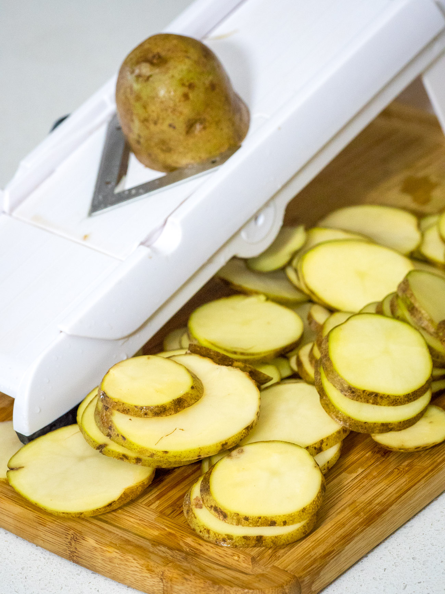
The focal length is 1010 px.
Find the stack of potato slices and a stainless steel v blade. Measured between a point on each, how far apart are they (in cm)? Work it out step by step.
Stack of potato slices: pixel (257, 496), depth: about 45.1 cm
Stainless steel v blade: pixel (120, 166), depth: about 60.0 cm
Difference in the image plane: about 18.3 cm
Depth difference = 60.0 - 45.1 = 14.9 cm
Total distance = sqrt(difference in the image plane^2 + depth difference^2) = sqrt(18.3^2 + 14.9^2) = 23.6 cm
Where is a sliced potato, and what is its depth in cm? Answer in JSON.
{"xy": [192, 422], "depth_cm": 47.7}
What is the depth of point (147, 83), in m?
0.556
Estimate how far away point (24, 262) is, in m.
0.557
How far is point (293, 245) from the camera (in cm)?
63.0
